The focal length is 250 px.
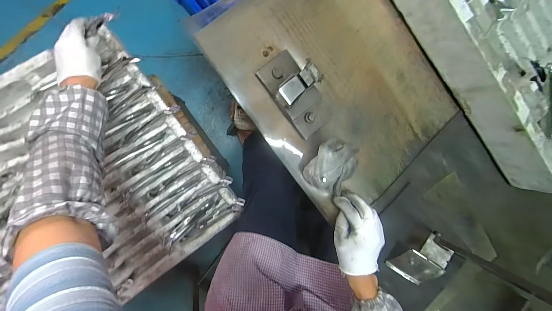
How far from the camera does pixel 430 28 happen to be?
41.6 cm

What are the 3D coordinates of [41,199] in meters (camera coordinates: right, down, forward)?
(-0.262, 0.049, 0.283)

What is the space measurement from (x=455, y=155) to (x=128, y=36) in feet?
4.038

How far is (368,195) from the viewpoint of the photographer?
469 millimetres

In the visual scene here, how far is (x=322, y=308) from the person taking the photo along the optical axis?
523mm

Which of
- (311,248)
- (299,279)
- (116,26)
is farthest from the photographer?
(116,26)

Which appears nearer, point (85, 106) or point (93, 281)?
point (93, 281)

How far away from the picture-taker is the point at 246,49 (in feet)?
1.318

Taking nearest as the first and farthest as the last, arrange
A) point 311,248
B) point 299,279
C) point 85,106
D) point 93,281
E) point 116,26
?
point 93,281 < point 85,106 < point 299,279 < point 311,248 < point 116,26

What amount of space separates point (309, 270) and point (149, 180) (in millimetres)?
433

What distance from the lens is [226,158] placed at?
3.943ft

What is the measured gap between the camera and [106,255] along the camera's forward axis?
0.607 m

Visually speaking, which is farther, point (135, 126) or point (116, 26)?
point (116, 26)

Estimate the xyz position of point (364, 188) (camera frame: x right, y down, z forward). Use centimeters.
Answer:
(16.4, 6.1, 46.7)

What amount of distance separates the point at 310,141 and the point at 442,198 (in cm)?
29.6

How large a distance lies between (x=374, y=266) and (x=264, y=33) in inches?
16.81

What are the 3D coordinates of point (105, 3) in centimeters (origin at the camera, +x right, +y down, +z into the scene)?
(-70.5, -62.7, 104.9)

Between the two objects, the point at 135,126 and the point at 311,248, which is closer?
the point at 135,126

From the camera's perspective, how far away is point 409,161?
0.478 metres

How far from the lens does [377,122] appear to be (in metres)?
0.460

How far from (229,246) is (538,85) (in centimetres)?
64.3

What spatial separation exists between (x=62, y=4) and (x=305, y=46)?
1.196m

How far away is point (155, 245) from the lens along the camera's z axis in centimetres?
63.5
